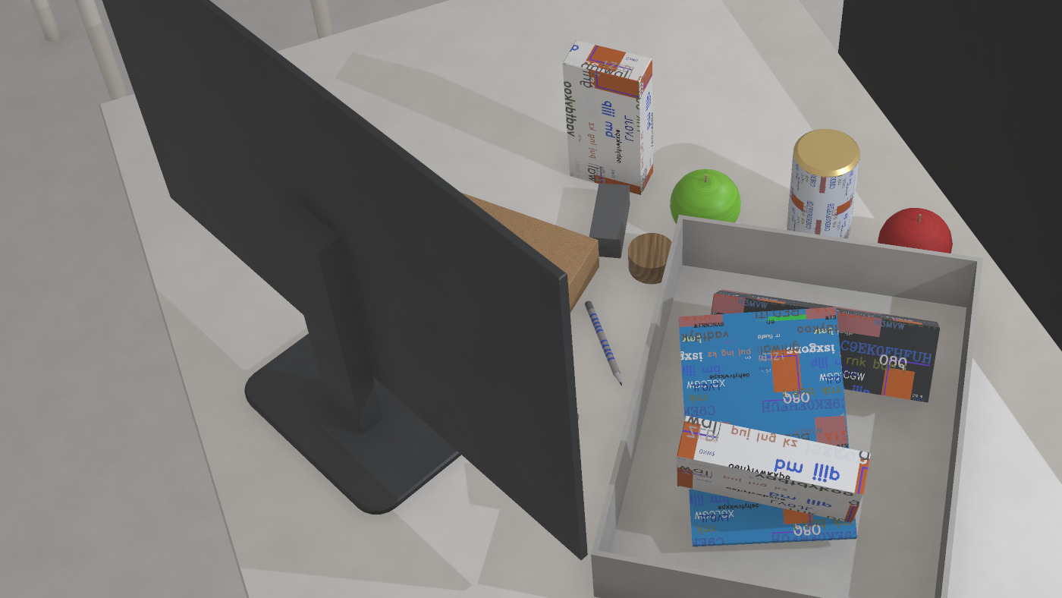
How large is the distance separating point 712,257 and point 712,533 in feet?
1.087

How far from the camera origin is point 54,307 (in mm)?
2610

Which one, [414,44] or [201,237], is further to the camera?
[414,44]

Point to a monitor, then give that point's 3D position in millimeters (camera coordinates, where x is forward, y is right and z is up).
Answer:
(364, 275), at (1402, -143, 20)

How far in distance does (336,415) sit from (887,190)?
0.636m

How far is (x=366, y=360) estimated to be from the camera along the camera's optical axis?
152.0 centimetres

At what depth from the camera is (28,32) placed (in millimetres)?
3035

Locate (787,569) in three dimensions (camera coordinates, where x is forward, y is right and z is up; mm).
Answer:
(1472, 231, -243)

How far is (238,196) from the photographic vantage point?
1537mm

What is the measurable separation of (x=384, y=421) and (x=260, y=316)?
0.202 m

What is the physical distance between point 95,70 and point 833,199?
1737 mm

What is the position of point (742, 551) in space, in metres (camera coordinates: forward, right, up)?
(1.487, 0.192, -0.229)

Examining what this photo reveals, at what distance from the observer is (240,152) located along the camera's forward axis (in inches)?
57.41

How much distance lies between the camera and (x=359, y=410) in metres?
1.560

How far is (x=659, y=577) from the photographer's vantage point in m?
1.414

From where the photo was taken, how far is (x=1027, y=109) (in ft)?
6.176

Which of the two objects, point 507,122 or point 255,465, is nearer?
point 255,465

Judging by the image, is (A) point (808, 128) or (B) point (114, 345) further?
(B) point (114, 345)

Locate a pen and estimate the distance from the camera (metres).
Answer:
(603, 341), 1.642 metres
